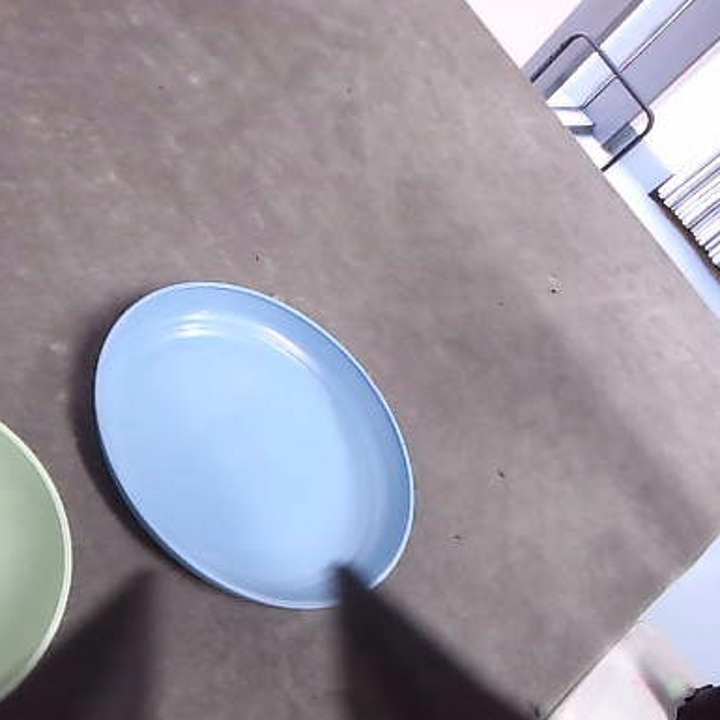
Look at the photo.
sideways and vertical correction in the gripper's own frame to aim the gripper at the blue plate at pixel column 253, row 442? To line the gripper up with the blue plate at pixel column 253, row 442 in its own frame, it should move 2 mm right and 126 mm down.
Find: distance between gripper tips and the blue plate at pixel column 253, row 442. The straight-line distance between the gripper tips and the blue plate is 355 mm.
